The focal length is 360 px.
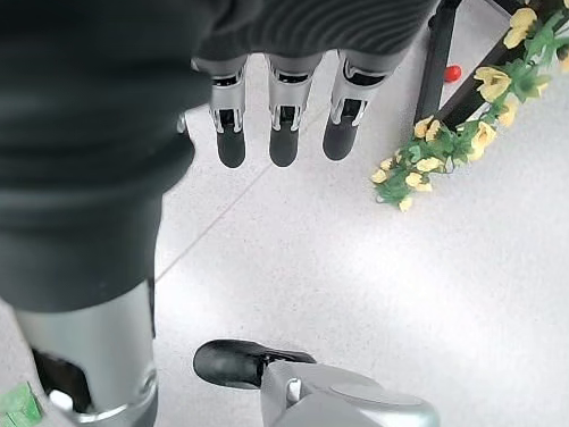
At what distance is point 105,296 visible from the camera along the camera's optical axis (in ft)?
0.199

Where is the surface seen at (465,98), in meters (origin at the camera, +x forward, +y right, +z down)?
(0.510, 0.225, -0.144)

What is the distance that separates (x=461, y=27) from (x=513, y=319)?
0.537 meters

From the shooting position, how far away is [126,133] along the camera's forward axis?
0.169 ft

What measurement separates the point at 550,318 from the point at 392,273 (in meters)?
0.240

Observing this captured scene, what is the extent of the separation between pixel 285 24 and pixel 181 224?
52.9 centimetres

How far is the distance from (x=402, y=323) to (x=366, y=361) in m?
0.082

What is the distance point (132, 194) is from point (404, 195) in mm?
604

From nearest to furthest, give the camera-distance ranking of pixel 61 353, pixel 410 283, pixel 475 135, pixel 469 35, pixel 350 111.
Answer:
pixel 61 353 → pixel 350 111 → pixel 475 135 → pixel 410 283 → pixel 469 35

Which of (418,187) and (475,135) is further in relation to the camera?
(418,187)

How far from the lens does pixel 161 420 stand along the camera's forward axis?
475mm

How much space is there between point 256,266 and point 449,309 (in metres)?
0.300

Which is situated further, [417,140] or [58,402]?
[417,140]

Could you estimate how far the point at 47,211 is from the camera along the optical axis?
0.159 feet

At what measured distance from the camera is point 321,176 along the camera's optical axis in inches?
25.10

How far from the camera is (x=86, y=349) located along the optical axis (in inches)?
2.50

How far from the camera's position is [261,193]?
2.021 ft

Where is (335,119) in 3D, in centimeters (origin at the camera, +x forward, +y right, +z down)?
(17.3, 2.2, -4.2)

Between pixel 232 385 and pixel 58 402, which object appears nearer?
pixel 58 402

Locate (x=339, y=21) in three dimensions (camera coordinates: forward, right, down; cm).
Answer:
(8.8, 1.2, -4.3)

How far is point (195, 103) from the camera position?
0.062 m

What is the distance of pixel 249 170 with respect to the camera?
63.0cm

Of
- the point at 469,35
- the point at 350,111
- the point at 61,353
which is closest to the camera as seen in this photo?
the point at 61,353
